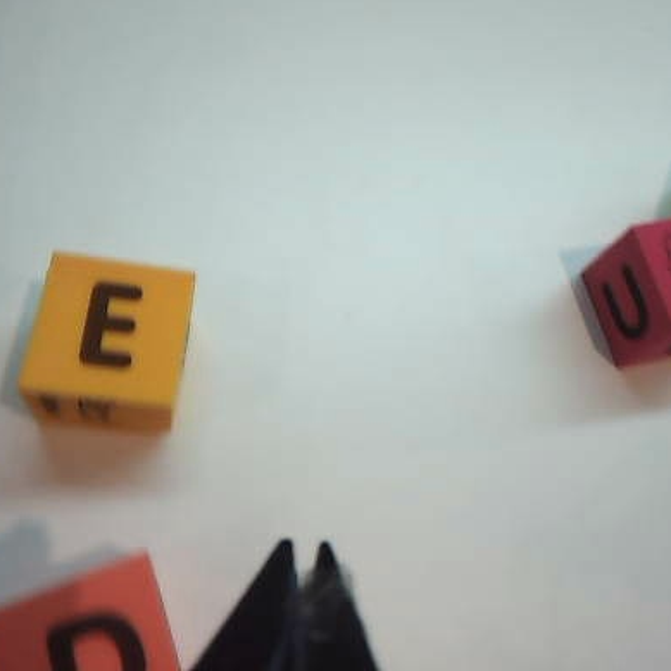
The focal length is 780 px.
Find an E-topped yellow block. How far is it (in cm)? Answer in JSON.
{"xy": [109, 338], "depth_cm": 27.2}
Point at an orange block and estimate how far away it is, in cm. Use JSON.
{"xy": [100, 620], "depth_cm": 23.5}
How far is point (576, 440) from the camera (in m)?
0.350
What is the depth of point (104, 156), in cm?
35.6
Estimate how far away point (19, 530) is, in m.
0.286
